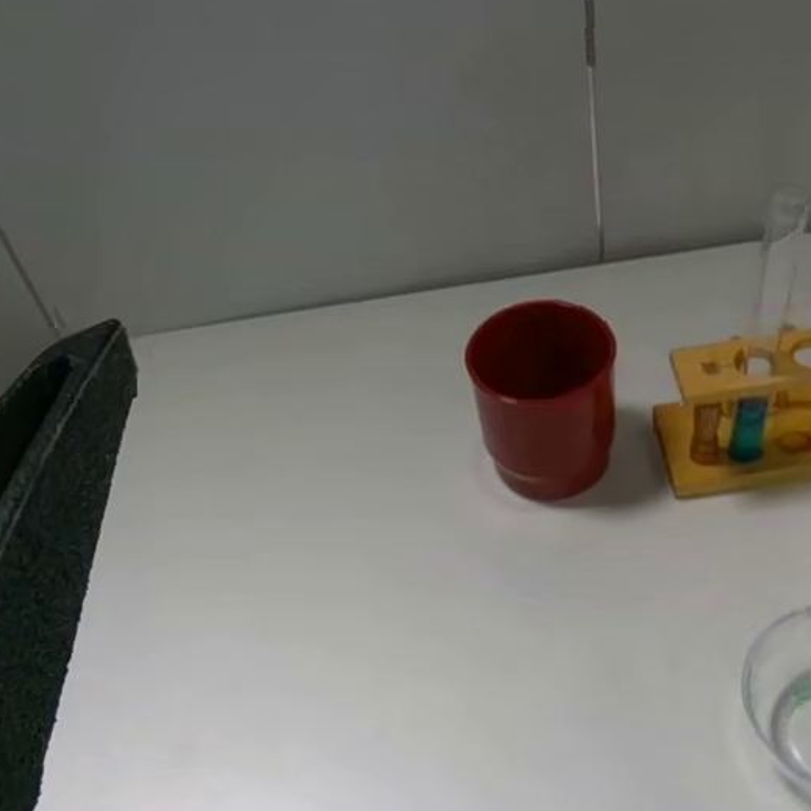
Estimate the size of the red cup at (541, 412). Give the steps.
Physical span ≈ 11.2 cm
Edges: (541, 300), (541, 499)
Span in pixels = 499 − 300 = 199 px
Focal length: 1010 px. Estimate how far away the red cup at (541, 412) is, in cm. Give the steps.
Distance = focal length × physical span / span in pixels = 1010 × 11.2 / 199 = 56.8 cm
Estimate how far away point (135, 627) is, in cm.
57.0
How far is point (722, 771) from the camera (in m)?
0.459
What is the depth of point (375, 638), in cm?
53.9
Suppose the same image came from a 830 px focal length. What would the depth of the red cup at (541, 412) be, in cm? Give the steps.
Distance = focal length × physical span / span in pixels = 830 × 11.2 / 199 = 46.7 cm
